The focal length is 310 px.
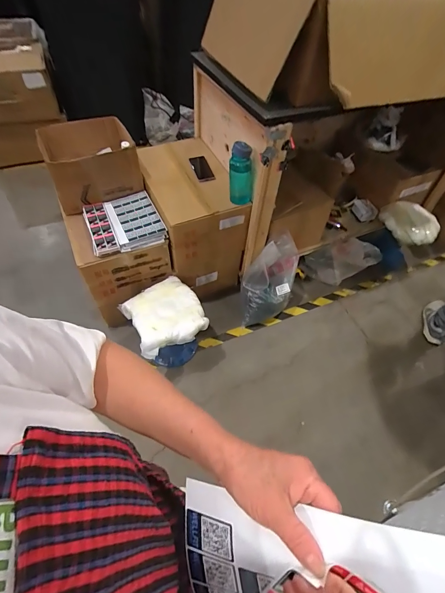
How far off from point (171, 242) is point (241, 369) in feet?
2.074

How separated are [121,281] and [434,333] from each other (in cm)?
152.2

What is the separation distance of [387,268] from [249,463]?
6.348 feet

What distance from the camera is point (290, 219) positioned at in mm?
1435

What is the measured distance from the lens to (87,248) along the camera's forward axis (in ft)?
3.885

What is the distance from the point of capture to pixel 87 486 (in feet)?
0.630

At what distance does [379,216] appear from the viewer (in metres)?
1.792

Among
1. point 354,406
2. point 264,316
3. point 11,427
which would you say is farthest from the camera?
point 264,316

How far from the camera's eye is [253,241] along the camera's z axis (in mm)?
1411

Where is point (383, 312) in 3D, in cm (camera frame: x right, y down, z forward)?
(85.1, 8.7, 166.1)

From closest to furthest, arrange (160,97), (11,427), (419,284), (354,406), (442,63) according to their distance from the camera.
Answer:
(11,427)
(442,63)
(354,406)
(419,284)
(160,97)

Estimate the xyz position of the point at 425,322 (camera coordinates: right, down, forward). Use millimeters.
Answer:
(1052, 136, 1625)

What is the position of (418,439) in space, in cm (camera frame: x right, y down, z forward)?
(79.3, 57.7, 126.7)

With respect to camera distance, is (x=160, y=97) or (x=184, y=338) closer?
(x=184, y=338)

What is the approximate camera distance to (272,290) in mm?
1488

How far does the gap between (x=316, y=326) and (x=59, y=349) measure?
1437 millimetres

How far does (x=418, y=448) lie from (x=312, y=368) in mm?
490

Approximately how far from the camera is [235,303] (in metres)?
1.567

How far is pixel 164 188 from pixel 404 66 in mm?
960

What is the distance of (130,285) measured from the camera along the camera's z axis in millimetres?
1336

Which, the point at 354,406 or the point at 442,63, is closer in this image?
the point at 442,63

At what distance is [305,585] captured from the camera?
9.44 inches

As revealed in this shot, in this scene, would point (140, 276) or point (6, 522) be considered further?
point (140, 276)
